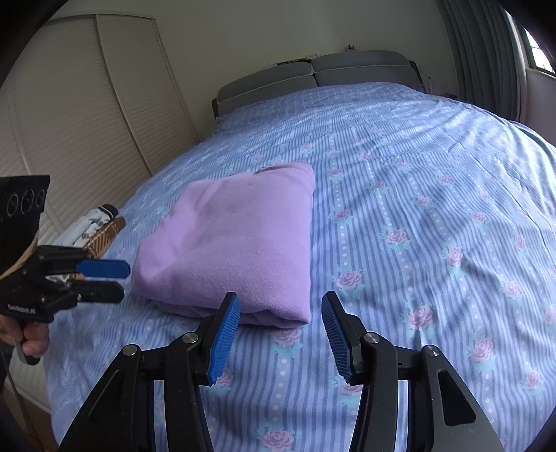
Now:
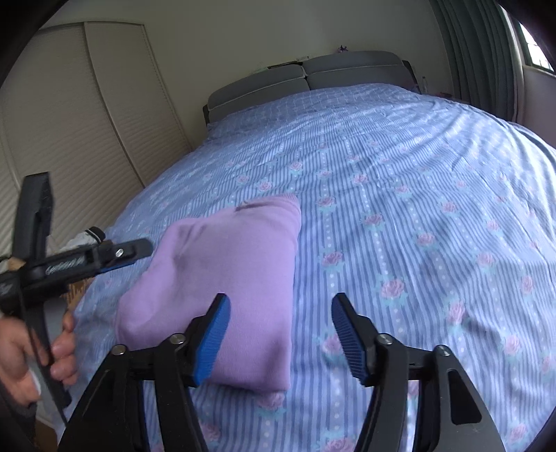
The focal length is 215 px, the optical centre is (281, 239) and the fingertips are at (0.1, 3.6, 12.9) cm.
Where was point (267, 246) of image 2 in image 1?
[287, 194]
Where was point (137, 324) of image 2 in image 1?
[160, 268]
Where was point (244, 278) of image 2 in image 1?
[270, 218]
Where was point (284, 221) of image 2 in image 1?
[301, 178]
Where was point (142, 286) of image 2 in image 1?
[165, 231]
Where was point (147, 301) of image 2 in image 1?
[171, 246]
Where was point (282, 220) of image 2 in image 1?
[300, 178]
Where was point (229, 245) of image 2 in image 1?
[254, 193]
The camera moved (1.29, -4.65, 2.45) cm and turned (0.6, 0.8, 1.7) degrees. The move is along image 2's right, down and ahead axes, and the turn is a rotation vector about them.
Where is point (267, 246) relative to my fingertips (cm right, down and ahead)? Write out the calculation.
In image 1: (287, 194)
Lens distortion: small
Without the rotation = (287, 194) rotated by (-0.6, -0.8, -1.7) degrees = (283, 196)
Parallax in y = 196 - 246 = -50 px
Pixels from centre = 196 - 239 = -43 px
Depth = (focal length * move down - pixels from centre * move ahead) / parallax = (215 * (-4.65) - (-43) * 2.45) / (-50) = (-999.75 - (-105.35)) / (-50) = -894.4 / (-50) = 17.9 cm
Right of the camera = (x - centre x) * depth / focal length = (267 - 281) * 17.9 / 215 = -1.2 cm
Down from the camera = (y - centre y) * depth / focal length = (246 - 239) * 17.9 / 215 = 0.6 cm
From the fingertips = (right, down, depth) - fingertips = (-1.2, 0.6, 17.9) - (0.1, 3.6, 12.9) = (-1.3, -3.0, 5.0) cm
Between the fingers? no
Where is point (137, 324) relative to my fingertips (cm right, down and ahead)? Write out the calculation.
In image 1: (160, 268)
Lens distortion: too large to triangulate
Depth ≈ 14.0 cm
Right of the camera ≈ -12.0 cm
Down from the camera ≈ 7.1 cm
From the fingertips = (right, down, depth) - fingertips = (-12.0, 7.1, 14.0) - (0.1, 3.6, 12.9) = (-12.1, 3.5, 1.1) cm
Between the fingers? no
